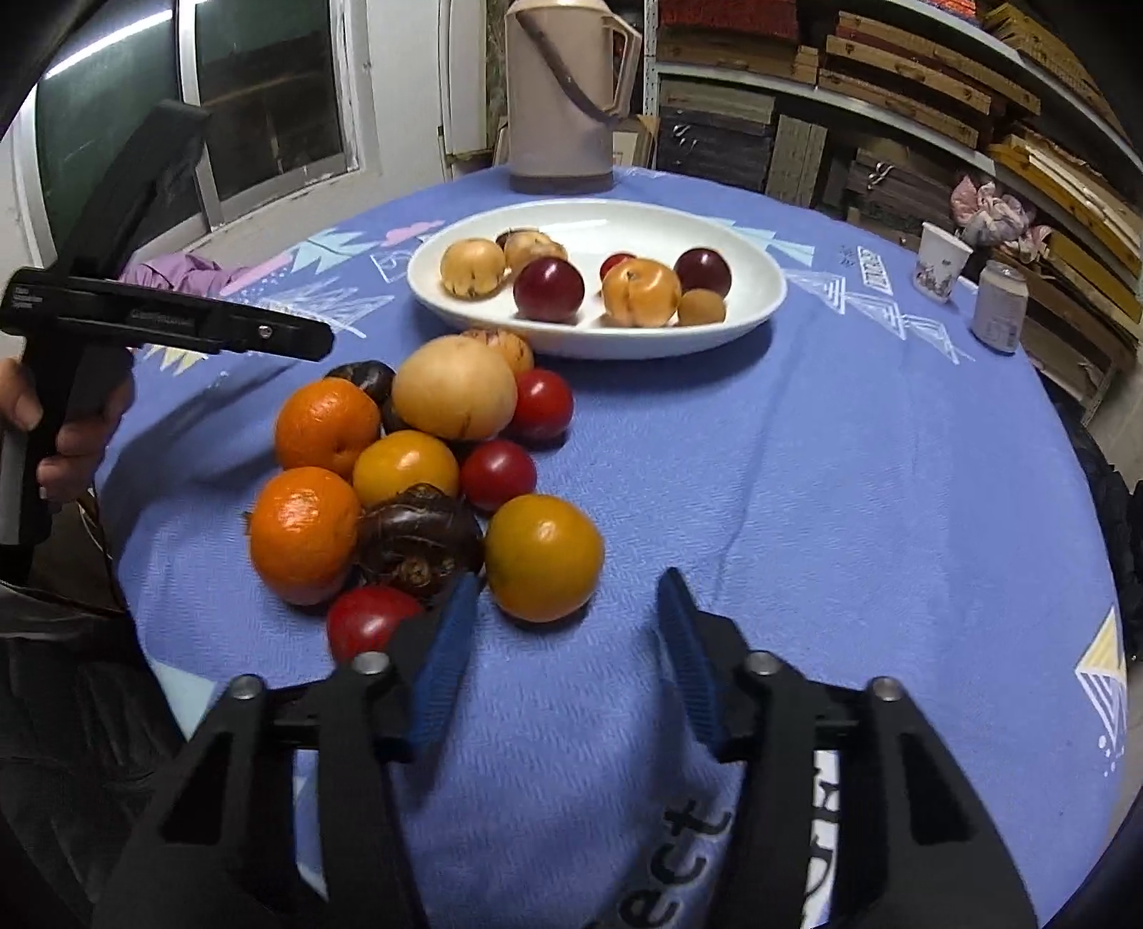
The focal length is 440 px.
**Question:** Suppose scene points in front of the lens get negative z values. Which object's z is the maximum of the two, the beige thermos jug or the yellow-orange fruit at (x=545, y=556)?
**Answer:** The yellow-orange fruit

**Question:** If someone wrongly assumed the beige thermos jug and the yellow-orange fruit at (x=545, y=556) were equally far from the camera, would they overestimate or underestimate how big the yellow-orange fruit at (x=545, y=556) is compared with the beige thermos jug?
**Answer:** Overestimate

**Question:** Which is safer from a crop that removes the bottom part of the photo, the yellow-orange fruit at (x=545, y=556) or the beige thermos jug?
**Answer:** The beige thermos jug

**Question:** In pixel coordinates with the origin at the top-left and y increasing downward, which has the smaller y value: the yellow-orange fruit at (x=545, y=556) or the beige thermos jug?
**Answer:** The beige thermos jug

